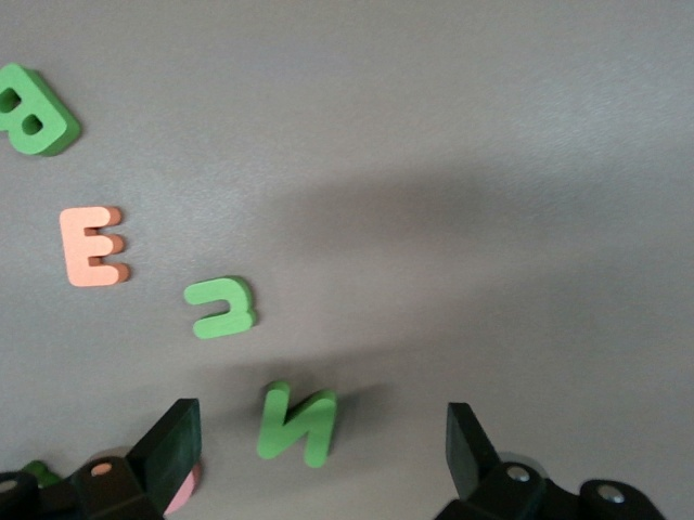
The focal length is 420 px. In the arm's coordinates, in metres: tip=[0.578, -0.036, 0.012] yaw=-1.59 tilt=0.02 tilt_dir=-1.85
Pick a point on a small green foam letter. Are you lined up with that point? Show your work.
Small green foam letter: pixel (311, 419)
Spot straight below the gripper: (325, 411)
Gap right in the picture ≈ -0.006 m
Gap up in the picture ≈ -0.004 m
Picture right, in the arm's axes = (cos(yaw), sin(yaw)) = (cos(-1.59), sin(-1.59)) = (-0.019, -1.000)
Picture up, in the arm's axes = (-sin(yaw), cos(yaw)) = (1.000, -0.019)
Move = gap right · picture right + gap up · picture up = -0.006 · (-0.019, -1.000) + (-0.004) · (1.000, -0.019) = (-0.004, 0.006) m
Goal = tip + move = (0.578, -0.036) + (-0.004, 0.006) = (0.574, -0.030) m
Length of the move = √((-0.004)² + 0.006²) = 0.007 m
Lined up (within 0.02 m)? 0.007 < 0.02, so yes
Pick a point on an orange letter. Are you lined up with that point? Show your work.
Orange letter: pixel (82, 244)
Spot straight below the gripper: (325, 411)
Gap right in the picture ≈ -0.092 m
Gap up in the picture ≈ 0.072 m
Picture right, in the arm's axes = (cos(yaw), sin(yaw)) = (cos(-1.59), sin(-1.59)) = (-0.019, -1.000)
Picture up, in the arm's axes = (-sin(yaw), cos(yaw)) = (1.000, -0.019)
Move = gap right · picture right + gap up · picture up = -0.092 · (-0.019, -1.000) + 0.072 · (1.000, -0.019) = (0.074, 0.091) m
Goal = tip + move = (0.578, -0.036) + (0.074, 0.091) = (0.652, 0.055) m
Length of the move = √(0.074² + 0.091²) = 0.117 m
Lined up (within 0.02 m)? 0.117 ≥ 0.02, so no
